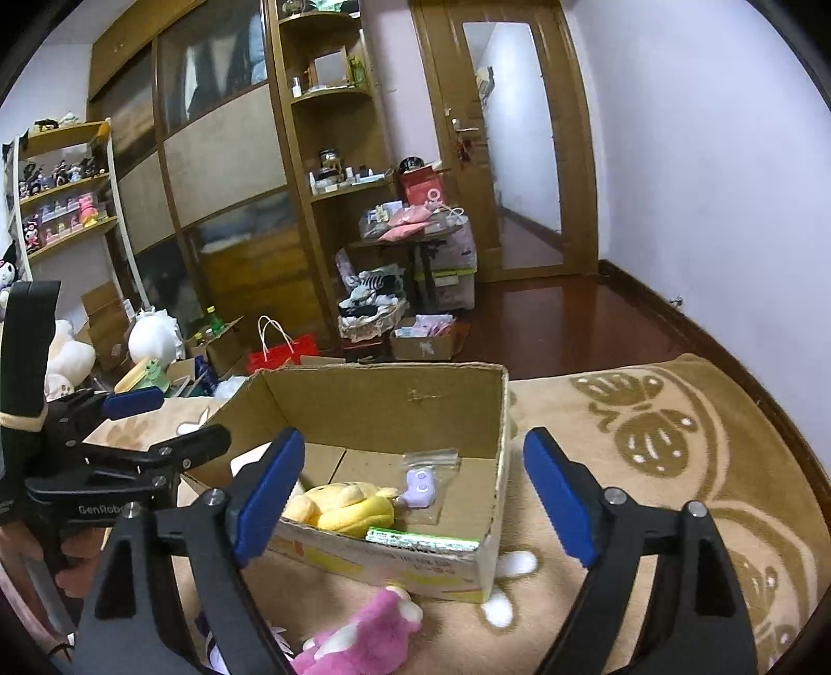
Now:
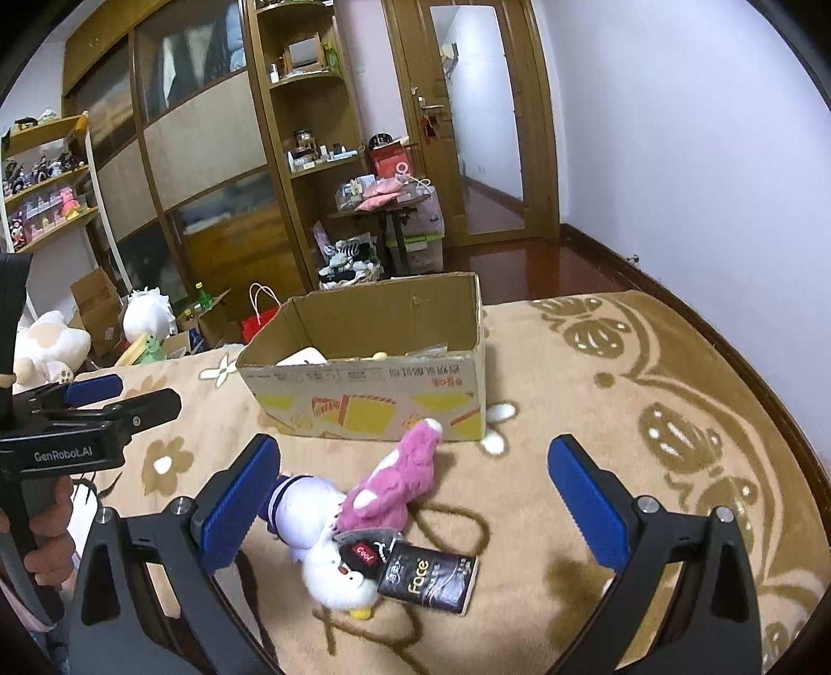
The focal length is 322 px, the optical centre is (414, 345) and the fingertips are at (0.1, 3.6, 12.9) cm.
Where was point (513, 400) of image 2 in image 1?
[537, 545]
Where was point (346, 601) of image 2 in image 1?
out of view
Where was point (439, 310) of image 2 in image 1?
[452, 408]
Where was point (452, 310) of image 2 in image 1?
[468, 411]
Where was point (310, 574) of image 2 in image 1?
out of view
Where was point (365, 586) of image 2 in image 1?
out of view
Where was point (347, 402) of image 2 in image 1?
[301, 546]
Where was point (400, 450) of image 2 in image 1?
[361, 636]
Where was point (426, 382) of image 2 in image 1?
[403, 564]
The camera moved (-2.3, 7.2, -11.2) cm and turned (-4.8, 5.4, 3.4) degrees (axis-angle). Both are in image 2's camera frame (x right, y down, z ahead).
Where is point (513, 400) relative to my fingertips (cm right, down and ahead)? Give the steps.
In image 1: (537, 545)
Lens distortion: too large to triangulate
Depth by eye ~ 32.8 cm
Right of the camera ~ 10.5 cm
Down from the camera ~ 5.9 cm
Offset = (right, down, depth) - fingertips = (10.5, 5.9, 32.8) - (0.1, 3.6, 12.9) = (10.4, 2.3, 19.9) cm
Between the fingers? no
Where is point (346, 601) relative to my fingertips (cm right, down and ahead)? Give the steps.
In image 1: out of view, so can't triangulate
Depth by eye ~ 16.7 cm
Right of the camera ~ -4.8 cm
Down from the camera ~ 17.8 cm
Offset = (right, down, depth) - fingertips = (-4.8, 17.8, 16.7) - (0.1, 3.6, 12.9) = (-4.9, 14.2, 3.8) cm
Between the fingers? no
